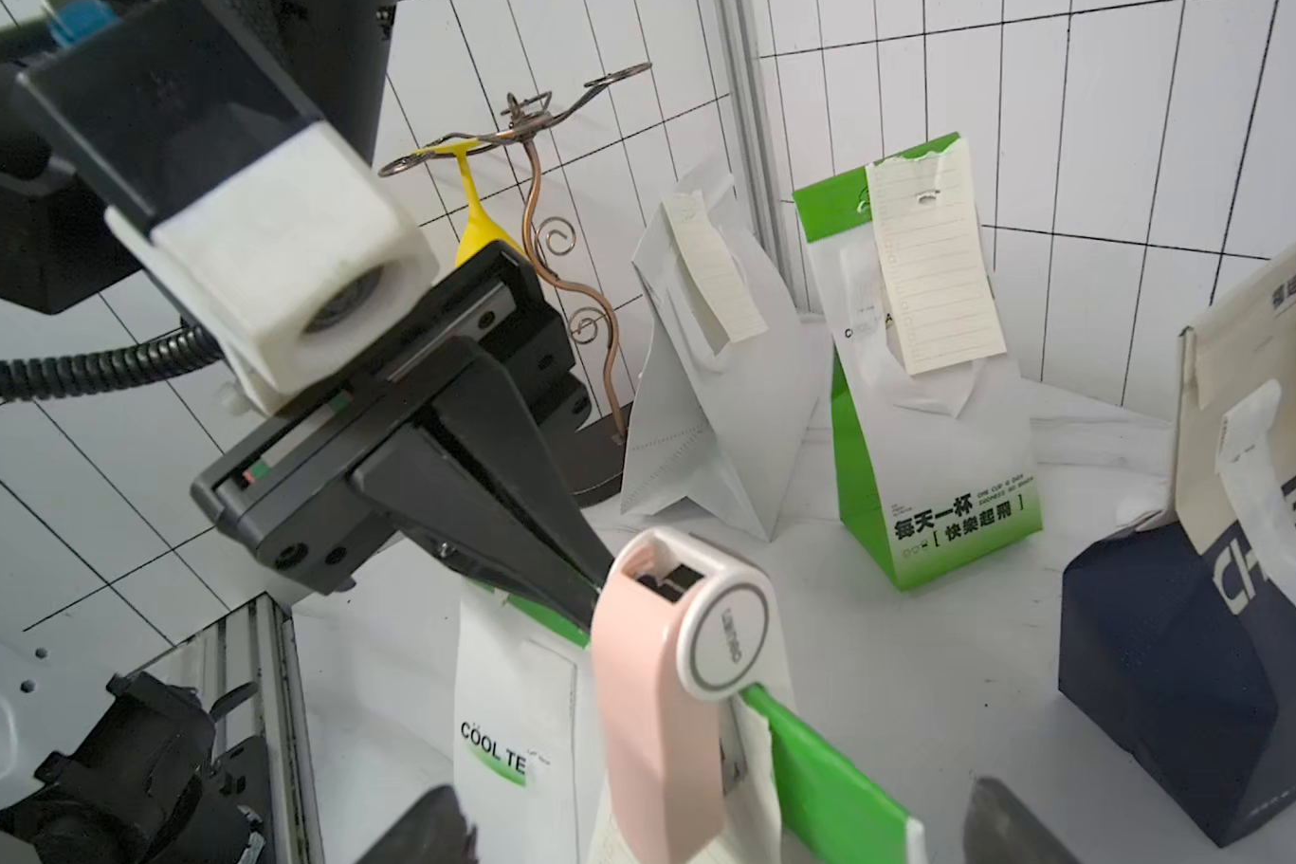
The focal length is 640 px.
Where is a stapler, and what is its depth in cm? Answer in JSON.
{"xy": [660, 725], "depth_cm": 12.7}
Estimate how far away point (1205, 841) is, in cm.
31.3
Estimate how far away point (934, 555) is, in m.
0.456
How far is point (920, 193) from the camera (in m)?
0.413
